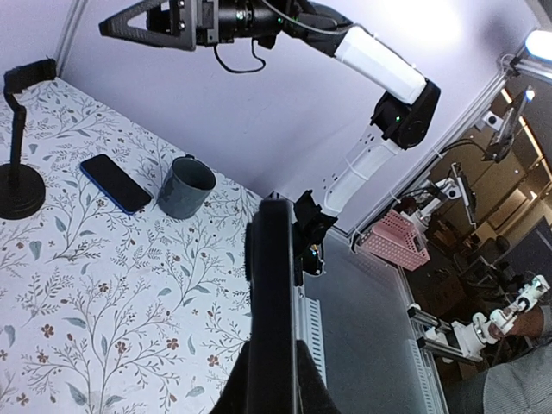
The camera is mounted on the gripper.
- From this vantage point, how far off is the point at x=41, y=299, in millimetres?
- 277 mm
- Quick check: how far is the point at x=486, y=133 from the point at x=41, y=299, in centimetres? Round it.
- 102 cm
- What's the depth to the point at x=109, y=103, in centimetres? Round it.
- 69 cm
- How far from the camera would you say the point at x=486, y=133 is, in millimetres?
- 667 mm
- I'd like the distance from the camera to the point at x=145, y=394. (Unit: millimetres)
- 280 mm
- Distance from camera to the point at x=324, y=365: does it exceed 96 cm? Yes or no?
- no
